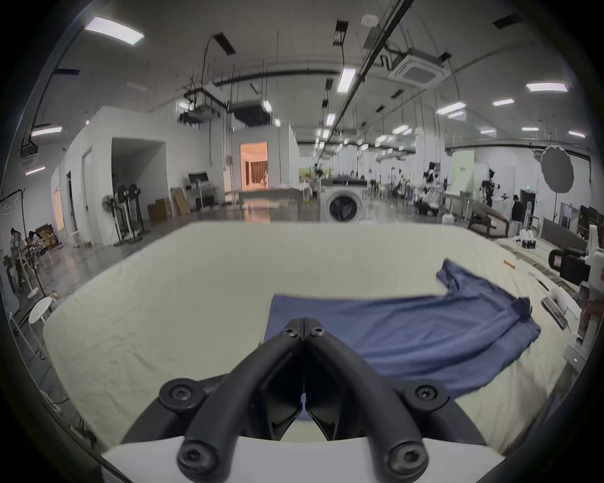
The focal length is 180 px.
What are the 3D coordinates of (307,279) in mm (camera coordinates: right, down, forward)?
(13, 101, 473)

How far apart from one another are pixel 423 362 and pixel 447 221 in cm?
482.8

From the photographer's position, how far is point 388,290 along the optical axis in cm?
41.1

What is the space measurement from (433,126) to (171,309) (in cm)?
860.8

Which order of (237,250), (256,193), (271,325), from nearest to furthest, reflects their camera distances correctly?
(271,325) → (237,250) → (256,193)

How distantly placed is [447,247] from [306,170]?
756.7 centimetres

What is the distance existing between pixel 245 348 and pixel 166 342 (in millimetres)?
161

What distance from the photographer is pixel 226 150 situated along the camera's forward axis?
19.388 feet

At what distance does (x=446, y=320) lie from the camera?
28.0 cm

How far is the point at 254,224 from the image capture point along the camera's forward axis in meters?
1.025

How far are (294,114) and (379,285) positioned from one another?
30.177ft

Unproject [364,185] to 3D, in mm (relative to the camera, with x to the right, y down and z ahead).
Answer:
(752, -694, 2025)

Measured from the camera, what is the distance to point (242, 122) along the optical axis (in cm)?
526.8

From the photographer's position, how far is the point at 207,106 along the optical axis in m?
4.128

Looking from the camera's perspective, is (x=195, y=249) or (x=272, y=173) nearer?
(x=195, y=249)

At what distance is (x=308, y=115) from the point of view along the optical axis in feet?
23.482

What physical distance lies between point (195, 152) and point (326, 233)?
6611mm

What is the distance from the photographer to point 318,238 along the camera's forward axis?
0.788 m

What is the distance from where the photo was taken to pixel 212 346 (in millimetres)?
252

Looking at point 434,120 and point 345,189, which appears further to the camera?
point 434,120

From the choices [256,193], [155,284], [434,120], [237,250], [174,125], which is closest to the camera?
[155,284]

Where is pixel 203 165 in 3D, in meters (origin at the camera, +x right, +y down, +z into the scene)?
(-3.732, -2.868, 5.666)

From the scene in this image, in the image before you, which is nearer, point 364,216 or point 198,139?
point 364,216
